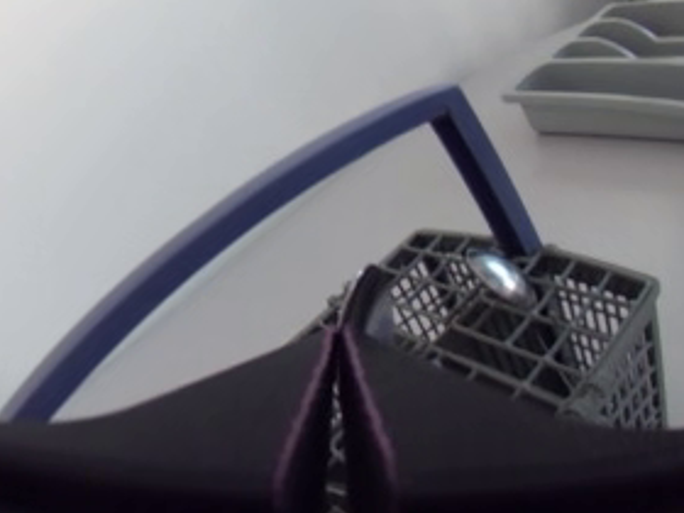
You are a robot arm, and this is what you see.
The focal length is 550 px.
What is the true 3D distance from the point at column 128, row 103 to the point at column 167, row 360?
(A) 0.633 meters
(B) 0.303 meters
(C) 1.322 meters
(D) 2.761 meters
(B)
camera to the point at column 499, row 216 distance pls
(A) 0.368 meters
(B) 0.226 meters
(B)
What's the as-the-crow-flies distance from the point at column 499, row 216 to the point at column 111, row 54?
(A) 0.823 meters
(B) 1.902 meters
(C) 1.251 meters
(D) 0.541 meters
(D)
